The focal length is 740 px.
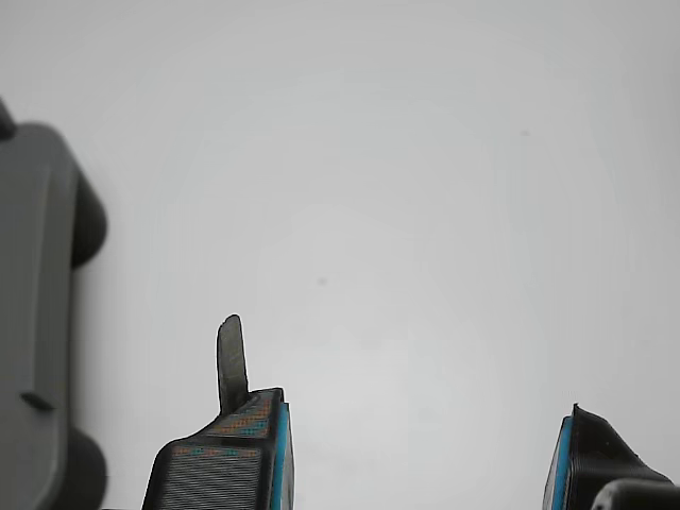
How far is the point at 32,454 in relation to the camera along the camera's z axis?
22.5 centimetres

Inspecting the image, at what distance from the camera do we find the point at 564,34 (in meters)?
0.373

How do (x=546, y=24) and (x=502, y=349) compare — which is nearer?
(x=502, y=349)

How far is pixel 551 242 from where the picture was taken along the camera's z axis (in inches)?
12.51

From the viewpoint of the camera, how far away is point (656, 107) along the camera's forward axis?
1.150ft

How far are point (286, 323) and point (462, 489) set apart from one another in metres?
0.100

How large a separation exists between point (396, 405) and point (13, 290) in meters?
0.157

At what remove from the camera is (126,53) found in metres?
0.377

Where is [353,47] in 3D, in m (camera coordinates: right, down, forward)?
(0.001, -0.118, 0.370)

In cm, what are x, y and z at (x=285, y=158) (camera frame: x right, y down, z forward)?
(-3.1, -5.3, 34.1)

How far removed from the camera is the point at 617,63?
364 mm

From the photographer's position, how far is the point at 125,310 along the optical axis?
31.0 centimetres

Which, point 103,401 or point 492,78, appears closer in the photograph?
point 103,401

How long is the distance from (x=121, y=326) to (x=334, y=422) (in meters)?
0.102

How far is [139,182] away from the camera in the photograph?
339 mm

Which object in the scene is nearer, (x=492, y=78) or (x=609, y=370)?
(x=609, y=370)

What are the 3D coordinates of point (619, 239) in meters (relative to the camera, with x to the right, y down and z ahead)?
(0.123, -0.015, 0.317)

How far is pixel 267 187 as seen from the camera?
13.17 inches

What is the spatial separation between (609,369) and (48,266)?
229mm

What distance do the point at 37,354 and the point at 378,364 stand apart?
13.7 centimetres

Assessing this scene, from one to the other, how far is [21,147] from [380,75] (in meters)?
0.182
